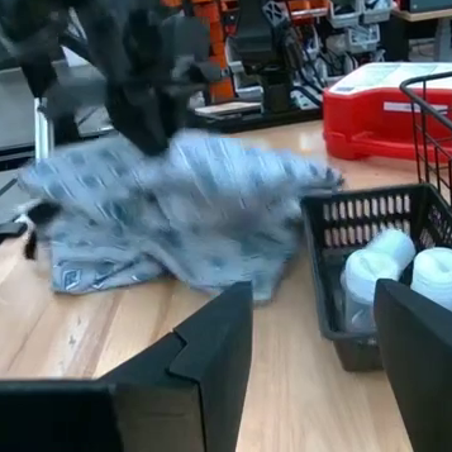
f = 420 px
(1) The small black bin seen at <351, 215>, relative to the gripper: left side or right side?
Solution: right
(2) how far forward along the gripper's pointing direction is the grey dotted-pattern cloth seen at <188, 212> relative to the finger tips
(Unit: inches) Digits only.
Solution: 9.4
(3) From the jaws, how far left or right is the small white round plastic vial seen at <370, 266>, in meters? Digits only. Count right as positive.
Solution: 0.052
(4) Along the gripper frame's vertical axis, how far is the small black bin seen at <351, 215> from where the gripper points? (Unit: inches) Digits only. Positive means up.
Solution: -2.5
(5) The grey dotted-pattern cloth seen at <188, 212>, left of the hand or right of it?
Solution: left
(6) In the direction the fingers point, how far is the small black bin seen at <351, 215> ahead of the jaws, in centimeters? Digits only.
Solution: 25.2
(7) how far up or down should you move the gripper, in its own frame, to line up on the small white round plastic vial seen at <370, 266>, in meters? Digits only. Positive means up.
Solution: -0.061
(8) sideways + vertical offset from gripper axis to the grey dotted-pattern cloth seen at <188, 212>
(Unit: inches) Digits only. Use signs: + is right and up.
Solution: (-3.3, -2.2)
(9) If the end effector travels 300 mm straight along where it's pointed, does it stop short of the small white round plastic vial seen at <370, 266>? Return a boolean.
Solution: false
